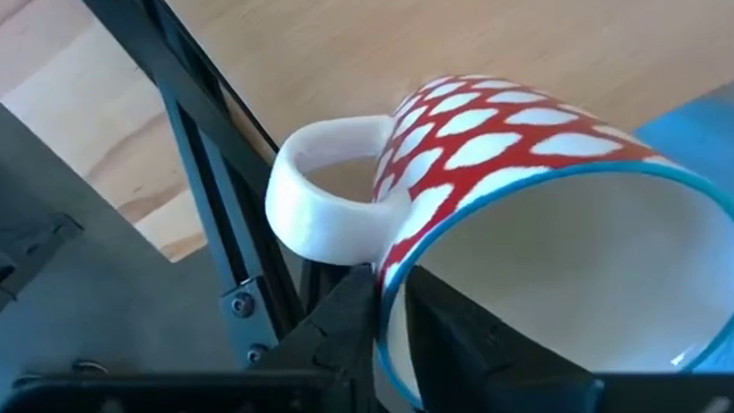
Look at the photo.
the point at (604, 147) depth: 85 millimeters
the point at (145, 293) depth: 1457 millimeters
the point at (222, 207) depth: 181 millimeters
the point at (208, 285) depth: 1434 millimeters
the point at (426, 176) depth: 103 millimeters
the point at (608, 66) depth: 179 millimeters
